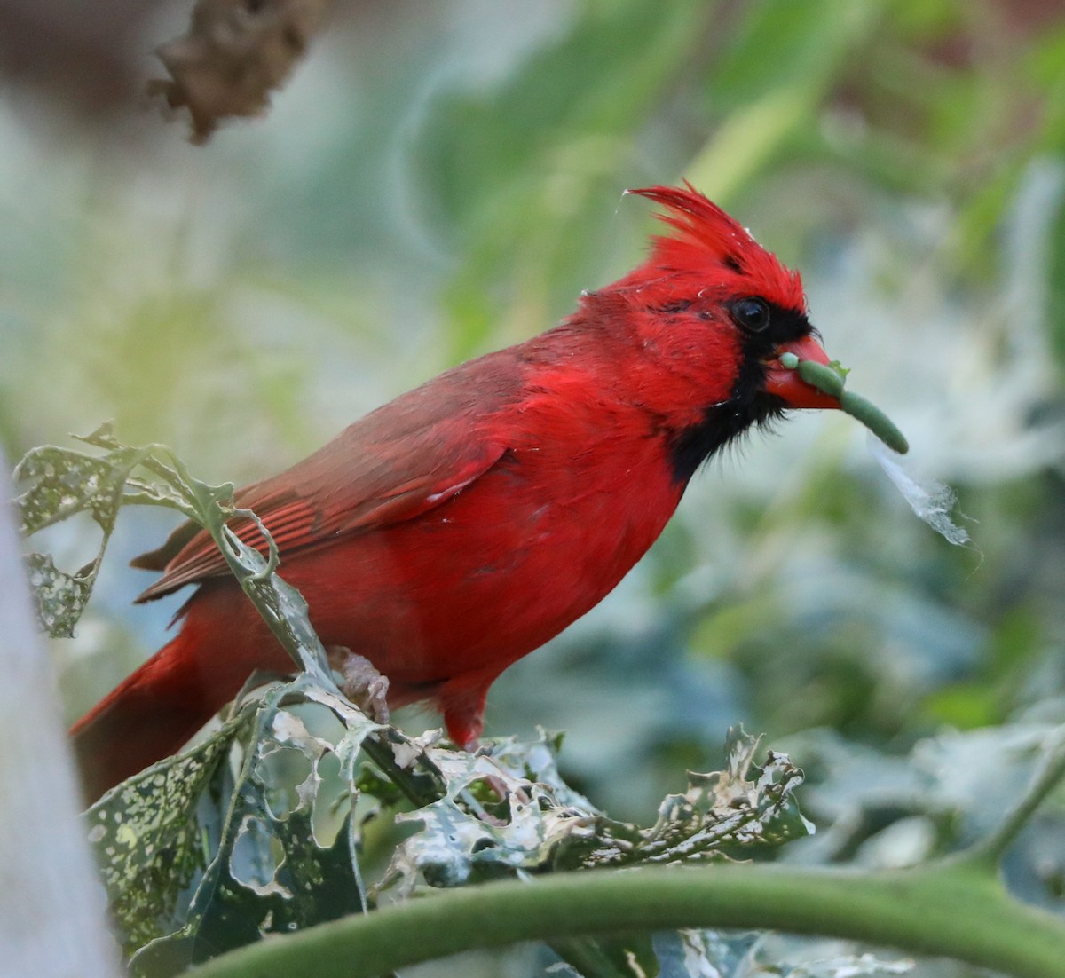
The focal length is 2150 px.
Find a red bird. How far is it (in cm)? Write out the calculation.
Pixel: (486, 494)
Opposite edges: (82, 766), (800, 287)
Size in the image = √((800 - 82)² + (766 - 287)²) = 863 px
True size ≈ 19.6 cm
Depth = focal length × true size / size in the image = 2150 × 19.6 / 863 = 48.8 cm
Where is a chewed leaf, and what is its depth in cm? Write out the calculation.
Pixel: (587, 830)
Opposite edges: (398, 849), (794, 804)
Size in the image = √((794 - 398)² + (849 - 804)²) = 399 px
True size ≈ 7.6 cm
Depth = focal length × true size / size in the image = 2150 × 7.6 / 399 = 41.0 cm
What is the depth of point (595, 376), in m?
0.500
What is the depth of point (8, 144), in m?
0.373
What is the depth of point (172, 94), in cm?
40.0
